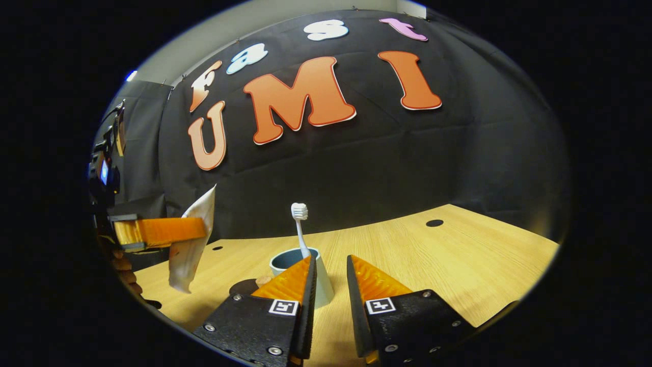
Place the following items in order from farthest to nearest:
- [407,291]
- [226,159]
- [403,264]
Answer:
[226,159], [403,264], [407,291]

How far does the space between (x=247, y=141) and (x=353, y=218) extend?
0.49 m

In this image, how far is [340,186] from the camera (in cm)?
52.9

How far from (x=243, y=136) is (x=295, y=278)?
0.61 meters

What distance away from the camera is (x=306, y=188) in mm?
552

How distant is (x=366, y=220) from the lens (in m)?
0.55

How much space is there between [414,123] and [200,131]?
0.89m

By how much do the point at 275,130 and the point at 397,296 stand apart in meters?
0.58

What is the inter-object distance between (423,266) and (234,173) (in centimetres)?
69.1

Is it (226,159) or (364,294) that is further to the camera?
(226,159)

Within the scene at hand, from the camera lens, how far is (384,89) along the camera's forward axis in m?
0.40

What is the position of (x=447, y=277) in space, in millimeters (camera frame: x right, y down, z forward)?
(205, 145, 188)

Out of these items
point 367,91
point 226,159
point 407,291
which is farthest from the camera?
point 226,159

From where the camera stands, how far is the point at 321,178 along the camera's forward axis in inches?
20.97

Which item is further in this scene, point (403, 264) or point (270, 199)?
point (270, 199)

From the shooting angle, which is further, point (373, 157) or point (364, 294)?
point (373, 157)

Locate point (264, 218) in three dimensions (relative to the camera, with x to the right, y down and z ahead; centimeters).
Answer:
(-22.9, 8.3, 62.4)

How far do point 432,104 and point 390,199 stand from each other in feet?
1.31

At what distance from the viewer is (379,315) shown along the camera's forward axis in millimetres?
61

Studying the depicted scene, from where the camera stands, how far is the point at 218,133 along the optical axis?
560 millimetres

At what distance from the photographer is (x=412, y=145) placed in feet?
1.46

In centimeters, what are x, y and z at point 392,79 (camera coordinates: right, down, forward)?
(22.6, -44.3, 37.8)

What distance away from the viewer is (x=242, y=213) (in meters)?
0.64
